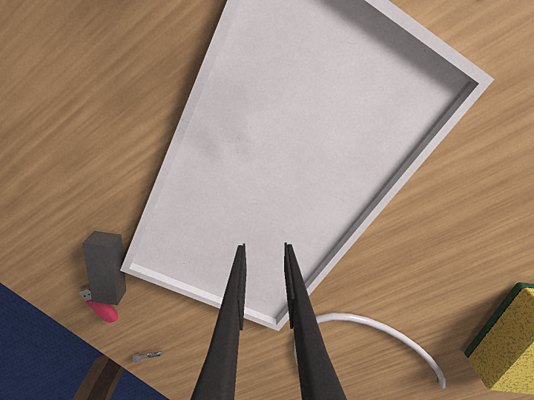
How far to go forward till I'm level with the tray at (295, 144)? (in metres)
0.087 m
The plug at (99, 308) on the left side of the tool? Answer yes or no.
yes
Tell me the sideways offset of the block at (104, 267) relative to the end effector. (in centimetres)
13.4 cm to the left
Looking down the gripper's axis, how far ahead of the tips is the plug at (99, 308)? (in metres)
0.088 m
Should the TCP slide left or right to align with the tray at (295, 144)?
right
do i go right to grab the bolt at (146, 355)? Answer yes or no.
no
